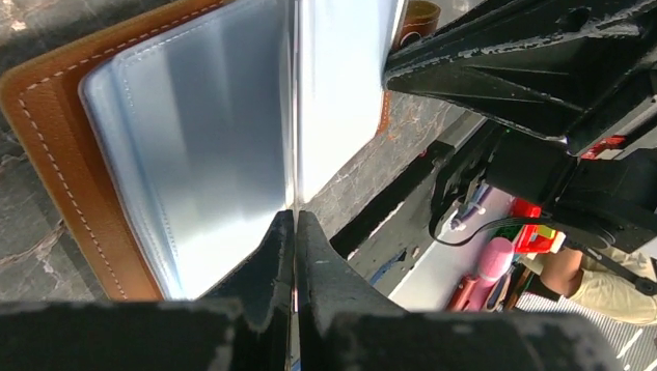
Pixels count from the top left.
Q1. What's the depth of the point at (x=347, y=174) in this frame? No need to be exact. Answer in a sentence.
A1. The point at (x=347, y=174) sits about 24 centimetres away.

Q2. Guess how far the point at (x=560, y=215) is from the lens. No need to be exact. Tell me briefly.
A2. Depth: 38 centimetres.

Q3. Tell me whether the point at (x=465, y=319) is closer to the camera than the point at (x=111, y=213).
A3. yes

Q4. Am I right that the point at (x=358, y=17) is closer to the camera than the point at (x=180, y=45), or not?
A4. no

